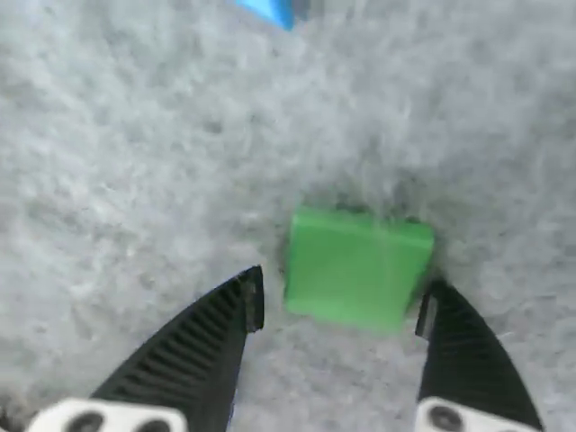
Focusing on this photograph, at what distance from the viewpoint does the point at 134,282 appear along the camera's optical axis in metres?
0.141

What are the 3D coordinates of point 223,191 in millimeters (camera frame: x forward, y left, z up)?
(113, 17, 6)

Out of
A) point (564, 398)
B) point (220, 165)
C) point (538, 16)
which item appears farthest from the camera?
point (564, 398)

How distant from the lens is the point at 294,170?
0.105m

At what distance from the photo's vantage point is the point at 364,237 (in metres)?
0.108

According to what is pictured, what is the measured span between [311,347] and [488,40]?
10.6cm

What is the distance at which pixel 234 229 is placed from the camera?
120 millimetres

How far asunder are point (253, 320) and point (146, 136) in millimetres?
58

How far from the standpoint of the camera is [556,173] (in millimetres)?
91

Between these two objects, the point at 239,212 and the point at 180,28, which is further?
the point at 239,212

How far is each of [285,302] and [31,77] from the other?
0.093 meters

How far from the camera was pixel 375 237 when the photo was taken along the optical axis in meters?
0.107

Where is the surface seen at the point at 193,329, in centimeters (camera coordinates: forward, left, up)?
(9.7, 2.1, -2.8)

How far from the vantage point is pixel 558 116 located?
8.5 cm

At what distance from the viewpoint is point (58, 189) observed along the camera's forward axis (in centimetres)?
12.5

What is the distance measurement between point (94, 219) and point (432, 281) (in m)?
0.104

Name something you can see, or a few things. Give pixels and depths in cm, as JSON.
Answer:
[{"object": "green square", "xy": [356, 268], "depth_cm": 11.4}]

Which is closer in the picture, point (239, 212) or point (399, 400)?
point (239, 212)
